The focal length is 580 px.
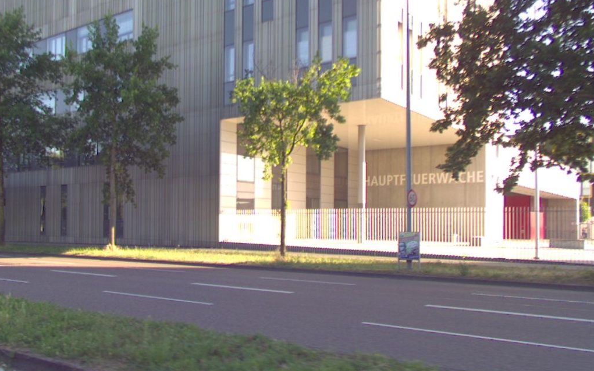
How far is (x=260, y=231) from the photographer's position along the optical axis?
3584cm

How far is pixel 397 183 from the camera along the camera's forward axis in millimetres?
46548

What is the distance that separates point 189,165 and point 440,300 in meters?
23.3

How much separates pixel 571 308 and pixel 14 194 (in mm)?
41595

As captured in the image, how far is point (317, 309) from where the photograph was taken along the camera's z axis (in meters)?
10.6

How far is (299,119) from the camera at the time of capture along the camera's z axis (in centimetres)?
2066

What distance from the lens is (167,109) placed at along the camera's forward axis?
28257 mm

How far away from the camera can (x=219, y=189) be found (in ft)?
106

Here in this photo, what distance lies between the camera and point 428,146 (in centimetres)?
4541

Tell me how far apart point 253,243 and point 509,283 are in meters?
20.4

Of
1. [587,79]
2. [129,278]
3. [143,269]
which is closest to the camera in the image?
[129,278]

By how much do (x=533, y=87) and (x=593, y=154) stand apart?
4.45m

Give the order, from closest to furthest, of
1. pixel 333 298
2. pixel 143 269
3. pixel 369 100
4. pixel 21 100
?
pixel 333 298, pixel 143 269, pixel 369 100, pixel 21 100

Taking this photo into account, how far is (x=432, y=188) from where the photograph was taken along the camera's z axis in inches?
1774

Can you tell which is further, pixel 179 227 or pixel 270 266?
pixel 179 227

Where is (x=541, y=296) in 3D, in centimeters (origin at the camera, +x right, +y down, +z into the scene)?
(551, 251, 1432)

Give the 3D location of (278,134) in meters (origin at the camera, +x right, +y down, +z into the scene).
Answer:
(-0.75, -1.87, 22.33)

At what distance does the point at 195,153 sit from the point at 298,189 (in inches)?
350

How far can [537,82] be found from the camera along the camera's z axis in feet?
54.9

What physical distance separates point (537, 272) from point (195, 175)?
19186mm

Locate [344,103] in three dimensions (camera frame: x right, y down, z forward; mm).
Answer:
(1679, -2985, 22512)

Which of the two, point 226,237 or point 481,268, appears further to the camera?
point 226,237
